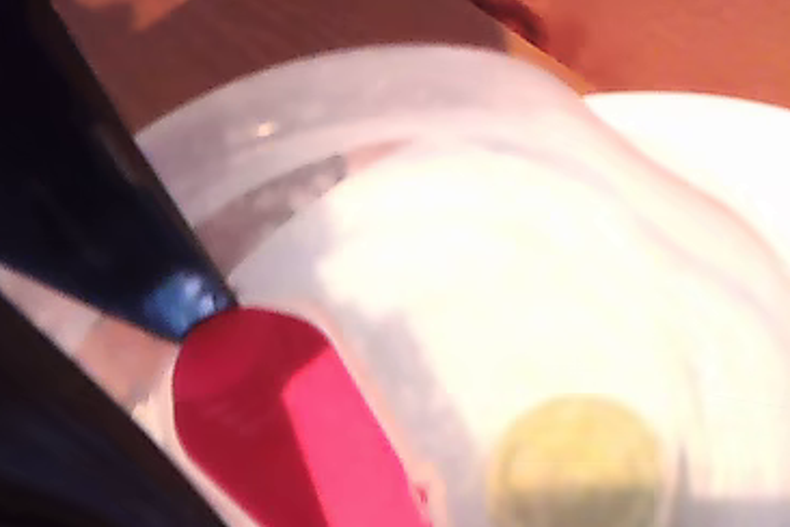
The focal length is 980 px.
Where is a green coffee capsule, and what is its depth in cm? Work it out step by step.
Pixel: (577, 480)
Opposite edges: (493, 466), (656, 499)
Size in pixels = √((656 - 493)² + (499 - 466)²) = 166 px
Real size ≈ 3.2 cm
Depth = focal length · real size / size in pixels = 980 · 3.2 / 166 = 18.9 cm
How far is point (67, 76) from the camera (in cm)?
14.9
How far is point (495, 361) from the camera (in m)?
0.206
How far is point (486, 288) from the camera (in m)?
0.214
